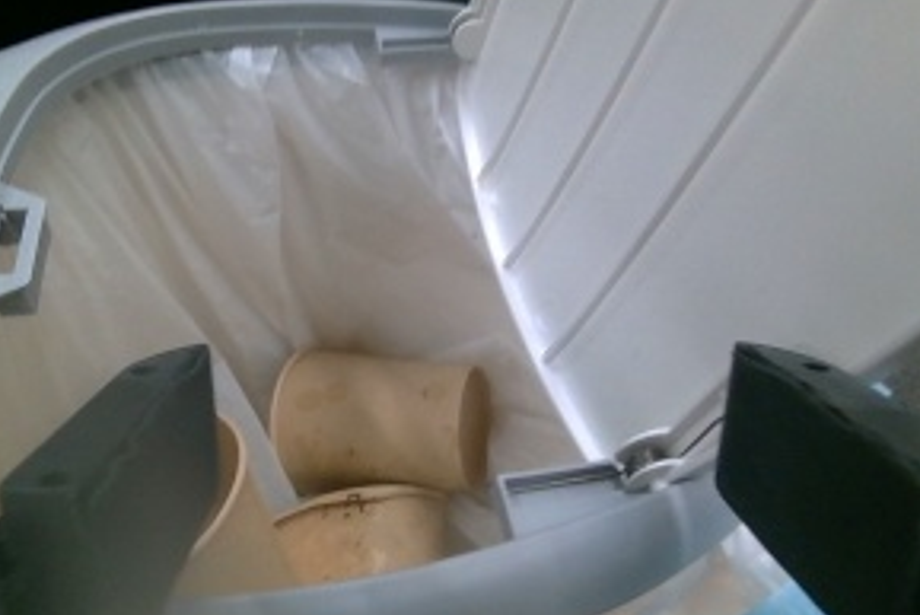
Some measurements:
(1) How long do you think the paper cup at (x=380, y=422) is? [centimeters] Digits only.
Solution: 9.3
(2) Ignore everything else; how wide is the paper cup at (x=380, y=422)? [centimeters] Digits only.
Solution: 5.3
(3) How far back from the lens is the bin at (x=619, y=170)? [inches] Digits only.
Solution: 5.8
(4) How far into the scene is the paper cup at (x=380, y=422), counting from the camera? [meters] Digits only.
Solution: 0.288
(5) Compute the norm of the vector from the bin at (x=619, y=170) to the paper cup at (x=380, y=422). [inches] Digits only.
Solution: 6.6
